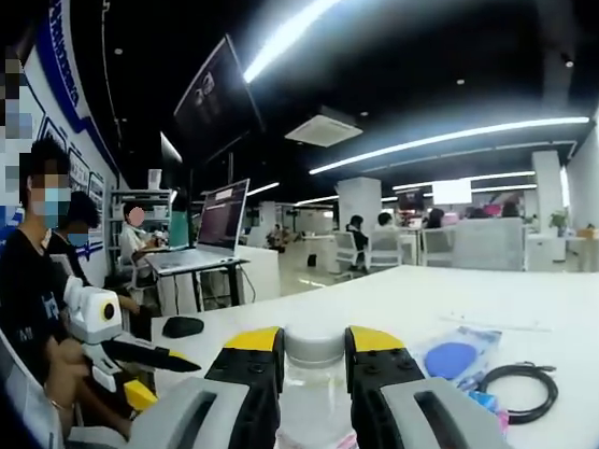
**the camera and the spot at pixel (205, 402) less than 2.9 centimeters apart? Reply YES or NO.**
NO

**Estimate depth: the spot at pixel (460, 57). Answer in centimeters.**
Its depth is about 135 centimeters.

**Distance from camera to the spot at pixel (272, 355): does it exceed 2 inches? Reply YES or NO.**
YES

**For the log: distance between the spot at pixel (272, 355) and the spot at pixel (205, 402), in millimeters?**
The distance is about 36 millimeters.

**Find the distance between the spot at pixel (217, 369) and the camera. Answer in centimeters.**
It's roughly 7 centimeters from the lens.

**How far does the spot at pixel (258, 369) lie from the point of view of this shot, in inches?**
It's 3 inches away.

